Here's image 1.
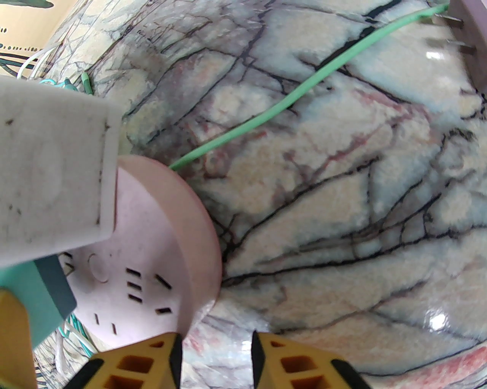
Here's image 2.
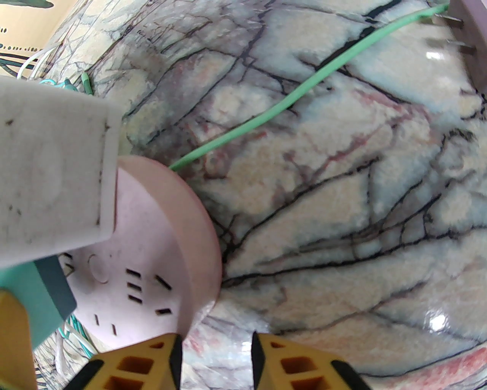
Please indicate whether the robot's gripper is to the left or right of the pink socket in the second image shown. Right.
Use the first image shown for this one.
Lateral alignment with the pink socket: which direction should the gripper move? Left.
